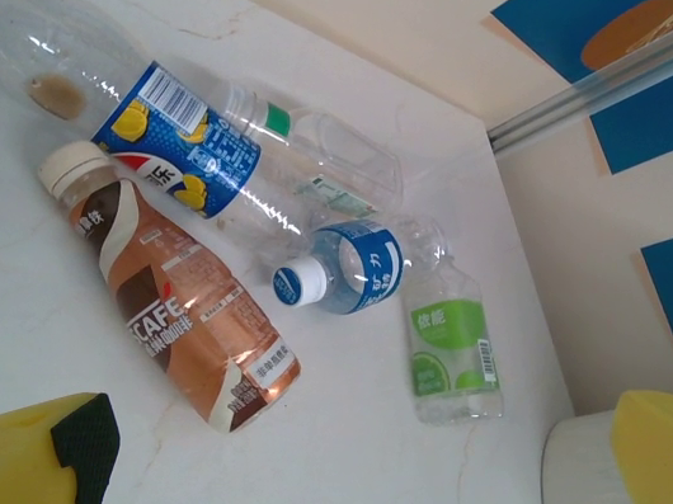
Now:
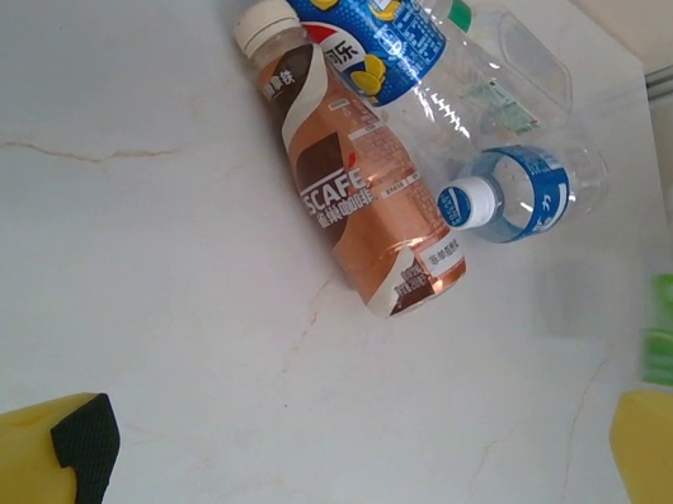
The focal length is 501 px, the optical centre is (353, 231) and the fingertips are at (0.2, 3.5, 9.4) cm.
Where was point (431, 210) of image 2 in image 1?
[254, 323]
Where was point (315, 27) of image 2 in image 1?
[128, 157]
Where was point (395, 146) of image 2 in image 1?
[212, 268]
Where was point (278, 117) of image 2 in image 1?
[96, 252]
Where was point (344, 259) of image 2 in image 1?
[179, 382]
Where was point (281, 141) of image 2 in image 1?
[101, 276]
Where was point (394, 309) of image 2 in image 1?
[231, 425]
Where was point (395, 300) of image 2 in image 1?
[231, 417]
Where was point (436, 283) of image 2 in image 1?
[268, 393]
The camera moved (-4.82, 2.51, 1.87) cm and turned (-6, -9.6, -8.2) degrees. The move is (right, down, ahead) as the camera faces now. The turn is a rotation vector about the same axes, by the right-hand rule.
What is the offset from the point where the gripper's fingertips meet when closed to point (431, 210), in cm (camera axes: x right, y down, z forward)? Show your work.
Match in image 1: (254, 323)
Lens distortion: small
With the camera's turn undone = (254, 323) rotated by (6, 9.6, 8.2) degrees = (332, 260)
Shift in x = 332 - 431 = -99 px
Pixels from centre = 332 - 353 = -21 px
Depth = (focal length · move right - pixels from centre · move ahead) / shift = (501 · (-4.82) - (-21) · 1.87) / (-99) = (-2414.82 - (-39.27)) / (-99) = -2375.55 / (-99) = 24.0 cm
Right of the camera = (x - centre x) · depth / focal length = (431 - 353) · 24.0 / 501 = 3.7 cm
Down from the camera = (y - centre y) · depth / focal length = (210 - 231) · 24.0 / 501 = -1.0 cm
Offset = (right, down, depth) - fingertips = (3.7, -1.0, 24.0) - (0.2, 3.5, 9.4) = (3.5, -4.5, 14.6) cm
Between the fingers? no
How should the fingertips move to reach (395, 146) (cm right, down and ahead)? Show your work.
Match in image 1: (212, 268)
Lens distortion: small
With the camera's turn undone = (212, 268) rotated by (6, 9.6, 8.2) degrees = (299, 201)
Shift in x = 299 - 395 = -96 px
Pixels from centre = 299 - 353 = -54 px
Depth = (focal length · move right - pixels from centre · move ahead) / shift = (501 · (-4.82) - (-54) · 1.87) / (-96) = (-2414.82 - (-100.98)) / (-96) = -2313.84 / (-96) = 24.1 cm
Right of the camera = (x - centre x) · depth / focal length = (395 - 353) · 24.1 / 501 = 2.0 cm
Down from the camera = (y - centre y) · depth / focal length = (146 - 231) · 24.1 / 501 = -4.1 cm
Offset = (right, down, depth) - fingertips = (2.0, -4.1, 24.1) - (0.2, 3.5, 9.4) = (1.8, -7.6, 14.7) cm
Between the fingers? no
